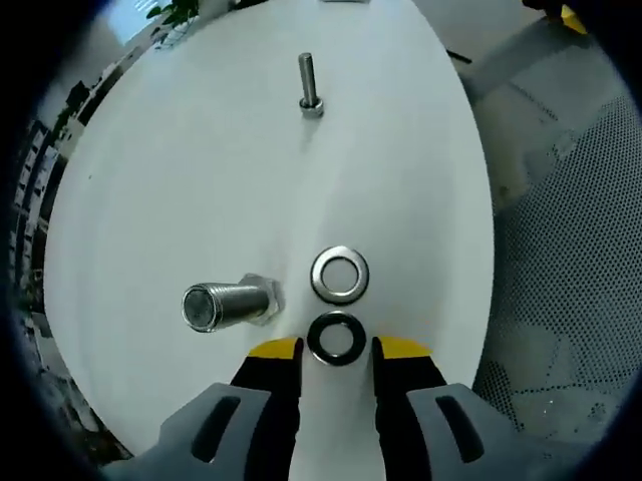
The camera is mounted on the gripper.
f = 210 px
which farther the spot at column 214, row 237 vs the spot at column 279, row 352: the spot at column 214, row 237
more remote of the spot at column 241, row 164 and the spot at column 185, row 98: the spot at column 185, row 98
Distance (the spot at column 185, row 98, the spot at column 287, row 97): 16.4 cm
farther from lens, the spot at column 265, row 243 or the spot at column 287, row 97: the spot at column 287, row 97
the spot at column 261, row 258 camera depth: 13.8 cm
